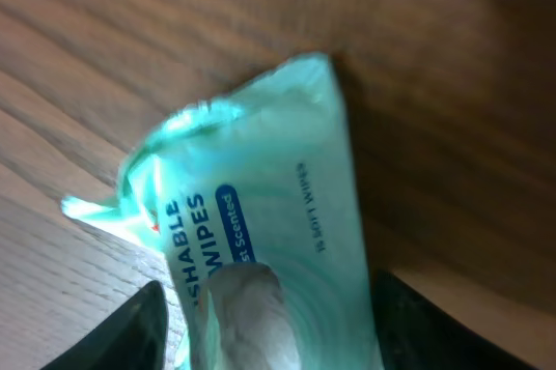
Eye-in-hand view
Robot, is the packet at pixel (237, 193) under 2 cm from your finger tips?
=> Nope.
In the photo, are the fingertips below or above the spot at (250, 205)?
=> Below.
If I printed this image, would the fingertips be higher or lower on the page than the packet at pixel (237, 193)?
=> Lower.
